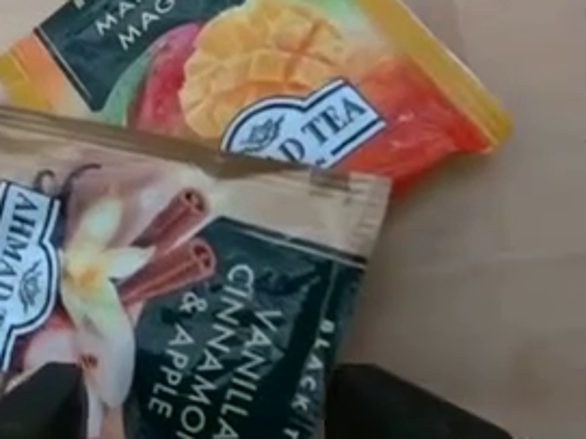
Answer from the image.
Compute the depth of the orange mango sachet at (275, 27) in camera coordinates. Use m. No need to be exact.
0.12 metres.

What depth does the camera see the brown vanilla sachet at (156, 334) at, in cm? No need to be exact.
10 centimetres.

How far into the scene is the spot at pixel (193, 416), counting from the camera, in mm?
98 millimetres.

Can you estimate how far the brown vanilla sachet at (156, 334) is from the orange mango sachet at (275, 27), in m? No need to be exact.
0.05 metres.

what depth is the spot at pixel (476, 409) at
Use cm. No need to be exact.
10 centimetres.

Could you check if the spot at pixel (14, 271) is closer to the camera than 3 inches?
No.

